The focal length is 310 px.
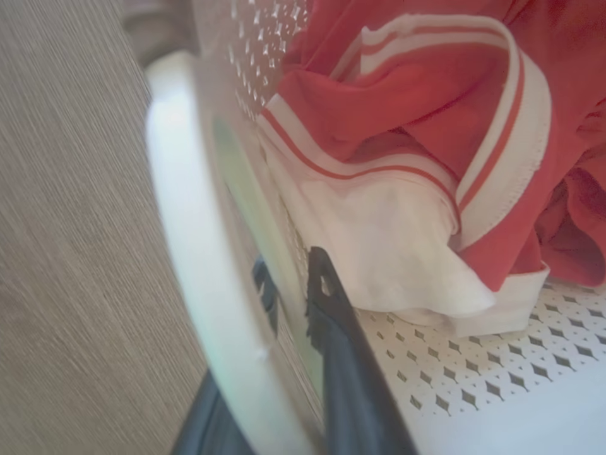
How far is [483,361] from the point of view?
0.16 meters

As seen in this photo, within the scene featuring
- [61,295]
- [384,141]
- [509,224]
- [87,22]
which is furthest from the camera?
[61,295]

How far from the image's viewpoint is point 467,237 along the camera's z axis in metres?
0.13

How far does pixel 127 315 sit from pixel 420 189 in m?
0.25

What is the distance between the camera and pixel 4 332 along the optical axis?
251mm

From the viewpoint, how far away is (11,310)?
24.7 centimetres

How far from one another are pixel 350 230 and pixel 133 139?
0.18m

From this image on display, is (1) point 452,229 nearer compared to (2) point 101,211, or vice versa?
(1) point 452,229

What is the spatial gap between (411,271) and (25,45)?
29.7 centimetres

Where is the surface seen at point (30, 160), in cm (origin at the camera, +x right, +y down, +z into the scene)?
(-20.3, -5.0, 22.2)

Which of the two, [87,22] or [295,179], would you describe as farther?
[87,22]

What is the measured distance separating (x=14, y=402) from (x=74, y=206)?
0.20 m

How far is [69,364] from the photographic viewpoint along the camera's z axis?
261 millimetres

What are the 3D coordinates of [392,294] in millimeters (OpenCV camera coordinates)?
(44, 33, 153)

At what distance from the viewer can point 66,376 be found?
263 millimetres

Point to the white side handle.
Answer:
(185, 222)

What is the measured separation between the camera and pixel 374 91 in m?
0.12

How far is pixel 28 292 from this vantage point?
9.63 inches
